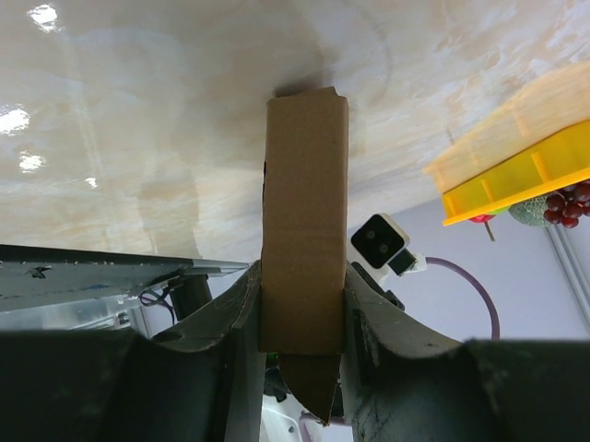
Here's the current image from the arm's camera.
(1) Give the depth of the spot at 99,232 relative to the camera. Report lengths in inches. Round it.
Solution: 8 in
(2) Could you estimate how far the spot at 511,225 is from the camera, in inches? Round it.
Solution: 33 in
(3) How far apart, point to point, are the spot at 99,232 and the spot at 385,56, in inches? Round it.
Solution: 7 in
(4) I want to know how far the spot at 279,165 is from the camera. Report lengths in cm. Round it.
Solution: 12 cm
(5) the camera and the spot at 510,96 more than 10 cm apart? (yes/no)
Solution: yes
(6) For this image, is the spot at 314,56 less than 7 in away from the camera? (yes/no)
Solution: yes
